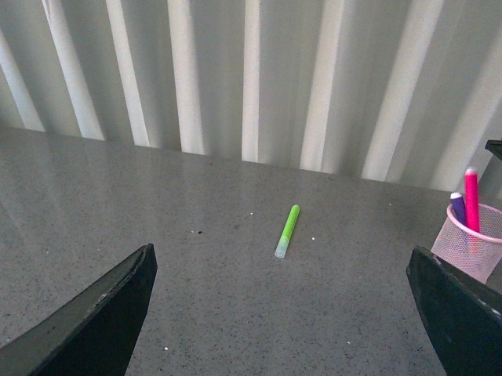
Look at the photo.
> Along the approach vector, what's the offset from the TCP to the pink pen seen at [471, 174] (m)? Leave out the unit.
0.278
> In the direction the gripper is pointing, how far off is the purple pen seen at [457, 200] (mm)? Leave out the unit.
296
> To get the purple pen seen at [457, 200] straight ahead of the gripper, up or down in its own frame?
down
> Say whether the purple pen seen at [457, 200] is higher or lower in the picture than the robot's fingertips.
higher
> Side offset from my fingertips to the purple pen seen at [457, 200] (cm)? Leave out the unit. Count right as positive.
28.4
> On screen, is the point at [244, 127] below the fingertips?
no
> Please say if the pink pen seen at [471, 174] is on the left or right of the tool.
right
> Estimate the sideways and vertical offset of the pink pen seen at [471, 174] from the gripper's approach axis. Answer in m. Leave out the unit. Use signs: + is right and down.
0.275, 0.109
